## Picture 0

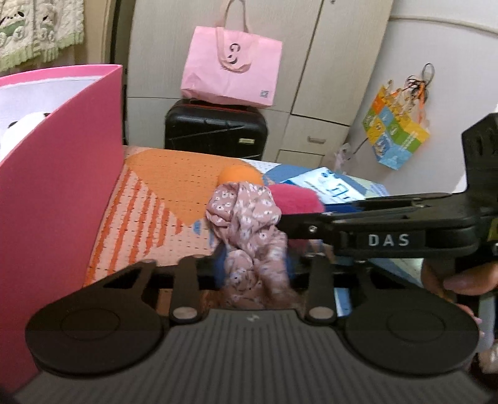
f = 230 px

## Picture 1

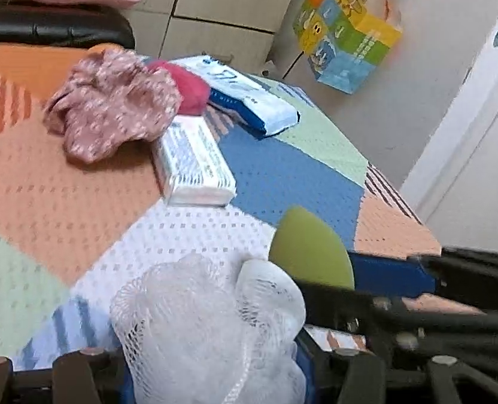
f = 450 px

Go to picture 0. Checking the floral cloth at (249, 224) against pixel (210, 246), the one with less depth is the floral cloth at (249, 224).
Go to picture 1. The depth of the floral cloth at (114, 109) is 9.8 in.
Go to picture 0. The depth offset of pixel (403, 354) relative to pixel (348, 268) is -2.1 in.
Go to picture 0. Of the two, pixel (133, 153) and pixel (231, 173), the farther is pixel (133, 153).
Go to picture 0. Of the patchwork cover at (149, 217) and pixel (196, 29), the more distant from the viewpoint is pixel (196, 29).
